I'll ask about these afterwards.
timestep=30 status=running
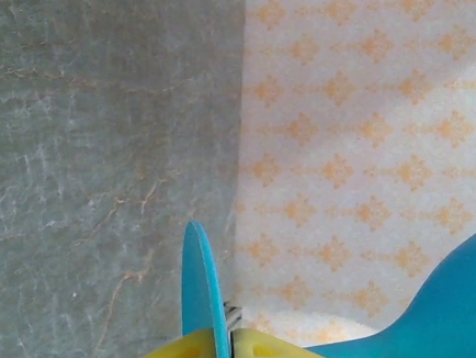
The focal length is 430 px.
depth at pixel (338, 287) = 73cm.
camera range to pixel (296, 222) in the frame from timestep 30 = 75cm.
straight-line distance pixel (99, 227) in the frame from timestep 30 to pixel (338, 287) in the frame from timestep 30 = 51cm.
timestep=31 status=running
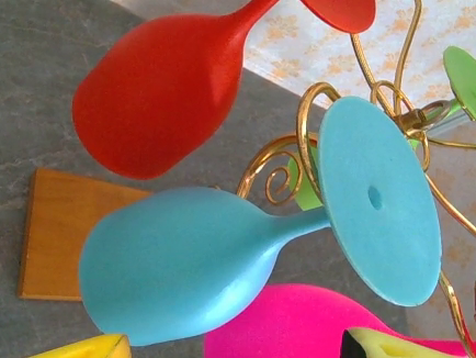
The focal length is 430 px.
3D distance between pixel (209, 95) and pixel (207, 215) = 7cm.
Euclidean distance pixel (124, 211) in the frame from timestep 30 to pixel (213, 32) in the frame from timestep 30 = 31cm.
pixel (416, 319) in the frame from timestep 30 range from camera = 11cm.
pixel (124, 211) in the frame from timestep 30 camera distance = 35cm.
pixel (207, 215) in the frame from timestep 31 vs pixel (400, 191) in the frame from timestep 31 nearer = Pixel (400, 191) in the frame from timestep 31.
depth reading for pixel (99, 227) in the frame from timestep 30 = 32cm.
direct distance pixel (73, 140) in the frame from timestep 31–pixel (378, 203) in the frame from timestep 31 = 39cm.
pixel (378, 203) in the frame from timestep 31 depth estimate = 16cm.
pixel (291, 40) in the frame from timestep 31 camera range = 67cm.
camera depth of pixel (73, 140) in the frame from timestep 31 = 46cm.
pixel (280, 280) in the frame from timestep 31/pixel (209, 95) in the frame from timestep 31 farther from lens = Pixel (280, 280) in the frame from timestep 31.
